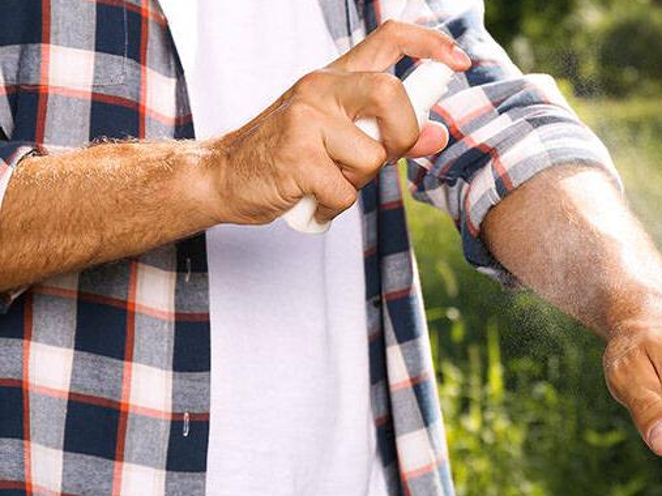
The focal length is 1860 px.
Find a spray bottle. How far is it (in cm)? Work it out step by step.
Position in the image: (421, 102)
Edges: (293, 227), (445, 65)
Size in the image = √((445 − 293)² + (227 − 65)²) = 222 px
Physical size ≈ 13.5 cm
Depth = focal length × physical size ÷ size in the image = 1860 × 13.5 ÷ 222 = 113.1 cm
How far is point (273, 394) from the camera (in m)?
1.275
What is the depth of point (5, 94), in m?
1.221
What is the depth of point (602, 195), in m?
1.264
